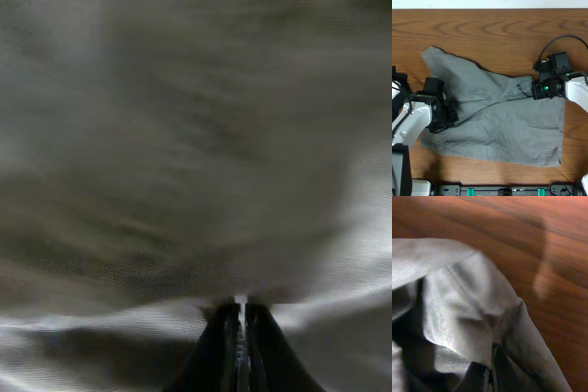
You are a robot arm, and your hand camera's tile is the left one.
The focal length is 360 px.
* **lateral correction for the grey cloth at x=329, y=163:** right
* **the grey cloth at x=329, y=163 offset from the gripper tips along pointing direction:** 14 mm
